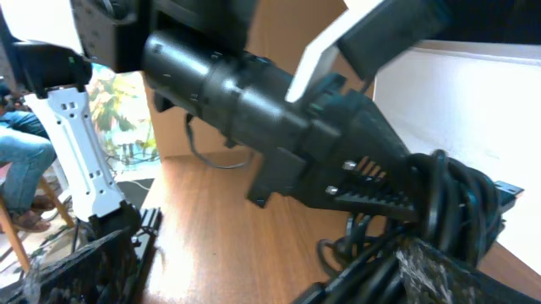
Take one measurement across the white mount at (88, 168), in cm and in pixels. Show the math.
Physical size ≈ 19.3 cm
Opposite edges: (53, 90), (108, 213)
Size in the image = √((108 - 53)² + (213 - 90)²) = 135 px
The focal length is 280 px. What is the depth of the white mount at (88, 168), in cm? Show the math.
Depth = focal length × physical size / size in the image = 280 × 19.3 / 135 = 40.0 cm
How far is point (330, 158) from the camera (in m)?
0.152
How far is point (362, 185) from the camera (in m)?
0.169
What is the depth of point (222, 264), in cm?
55.1
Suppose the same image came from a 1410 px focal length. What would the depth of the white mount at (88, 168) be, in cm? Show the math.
Depth = focal length × physical size / size in the image = 1410 × 19.3 / 135 = 201.6 cm
